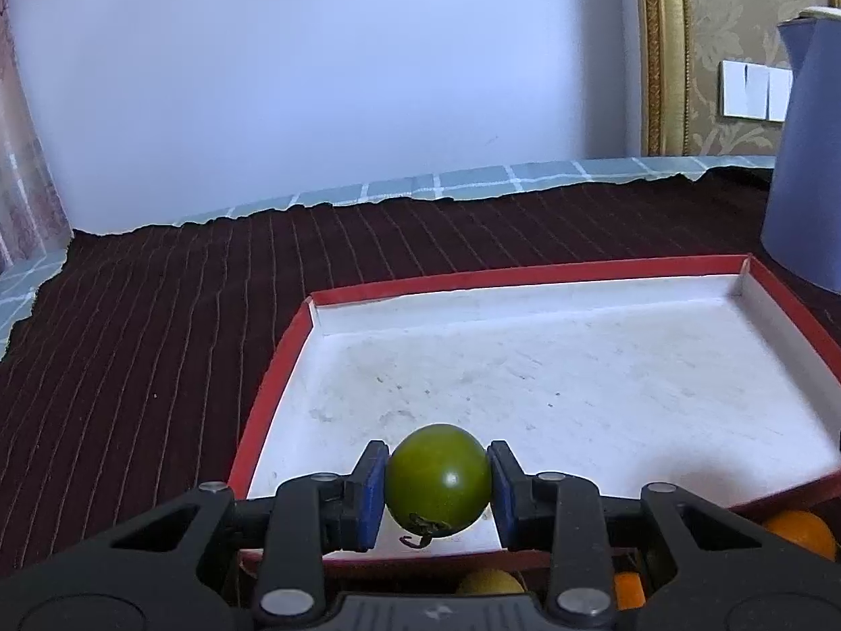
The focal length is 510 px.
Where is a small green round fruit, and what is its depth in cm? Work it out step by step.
Pixel: (440, 472)
Endpoints: (420, 427), (452, 534)
Apparent size = √((452 - 420)² + (534 - 427)²) = 112 px
Actual size ≈ 3.0 cm
Depth = focal length × actual size / apparent size = 510 × 3.0 / 112 = 13.7 cm
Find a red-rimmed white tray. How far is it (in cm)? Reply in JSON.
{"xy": [691, 371], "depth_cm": 27.2}
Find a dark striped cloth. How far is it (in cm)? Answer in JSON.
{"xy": [117, 399], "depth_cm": 31.0}
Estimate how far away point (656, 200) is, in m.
0.481
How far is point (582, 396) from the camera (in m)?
0.270
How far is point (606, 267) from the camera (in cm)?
31.8
